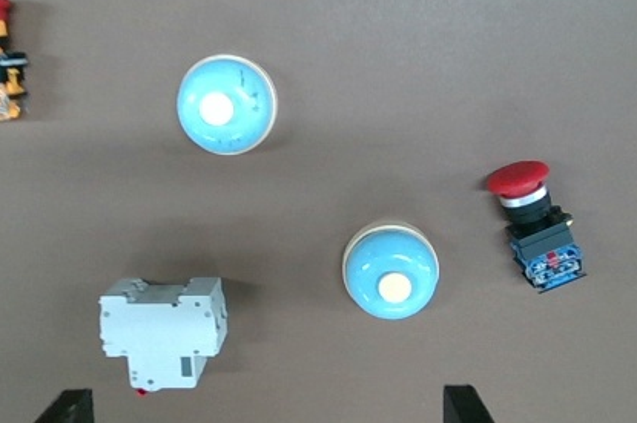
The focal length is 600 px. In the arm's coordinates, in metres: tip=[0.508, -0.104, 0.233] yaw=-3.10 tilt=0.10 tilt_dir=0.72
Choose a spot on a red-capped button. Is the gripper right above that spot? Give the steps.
Red-capped button: pixel (516, 180)
Where the gripper would land: (314, 207)
Gap right in the picture ≈ 0.125 m
Gap up in the picture ≈ 0.024 m
Picture right, in the arm's axes = (cos(yaw), sin(yaw)) = (cos(-3.10), sin(-3.10)) = (-0.999, -0.042)
Picture up, in the arm's axes = (-sin(yaw), cos(yaw)) = (0.042, -0.999)
Move = gap right × picture right + gap up × picture up = 0.125 × (-0.999, -0.042) + 0.024 × (0.042, -0.999) = (-0.124, -0.029) m
Target = tip + move = (0.508, -0.104) + (-0.124, -0.029) = (0.384, -0.133) m
Length of the move = √((-0.124)² + (-0.029)²) = 0.127 m
Lined up (within 0.02 m)? 0.127 ≥ 0.02, so no
